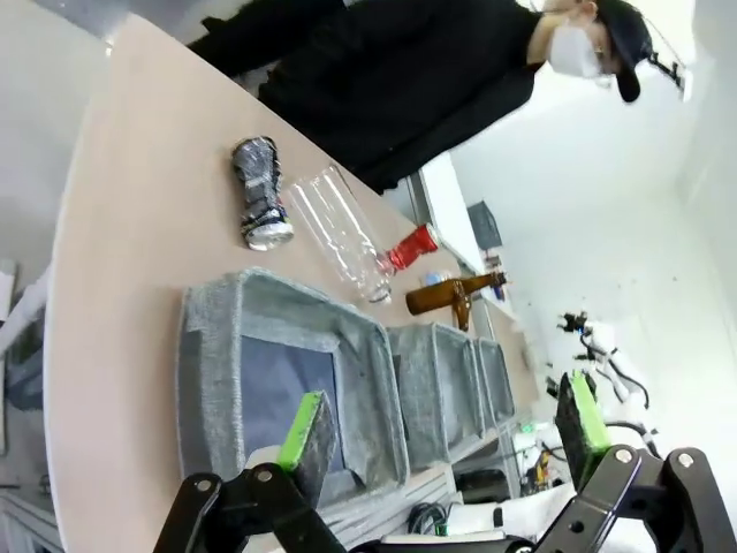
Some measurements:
Input: How far is the spot at pixel (531, 186) from me, looking through this camera (meters)?
Output: 2.94 m
Input: How far is the spot at pixel (537, 378) from me, looking through this camera (meters)?
Output: 2.95 m
Input: How far is the spot at pixel (605, 353) from me, looking through this camera (meters)?
Output: 1.85 m
Input: How far is the spot at pixel (134, 212) from me, looking through this camera (meters)?
Output: 0.34 m
Input: How far is the spot at pixel (584, 232) from me, looking through this camera (meters)?
Output: 3.21 m
Input: How far is the spot at pixel (569, 318) from me, looking through this camera (meters)?
Output: 2.06 m
